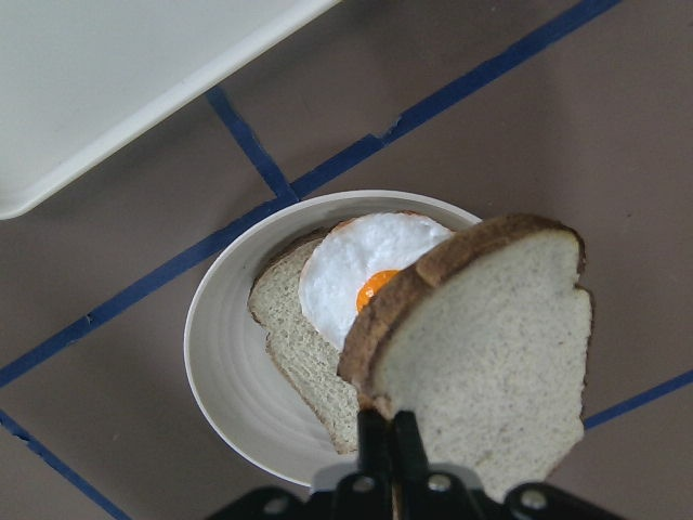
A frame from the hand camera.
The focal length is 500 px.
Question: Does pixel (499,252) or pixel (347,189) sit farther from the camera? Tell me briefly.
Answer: Probably pixel (347,189).

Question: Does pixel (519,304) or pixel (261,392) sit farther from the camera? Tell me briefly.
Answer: Probably pixel (261,392).

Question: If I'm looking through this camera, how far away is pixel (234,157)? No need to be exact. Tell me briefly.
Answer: Somewhere near 26cm.

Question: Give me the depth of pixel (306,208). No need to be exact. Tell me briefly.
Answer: I'd say 24cm.

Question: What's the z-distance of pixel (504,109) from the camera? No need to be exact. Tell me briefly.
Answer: Close to 25cm.

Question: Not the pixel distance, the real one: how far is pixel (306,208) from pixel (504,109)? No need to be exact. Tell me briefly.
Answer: It's about 11cm.

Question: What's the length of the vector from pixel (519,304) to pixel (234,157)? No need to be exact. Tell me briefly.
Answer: Roughly 16cm.

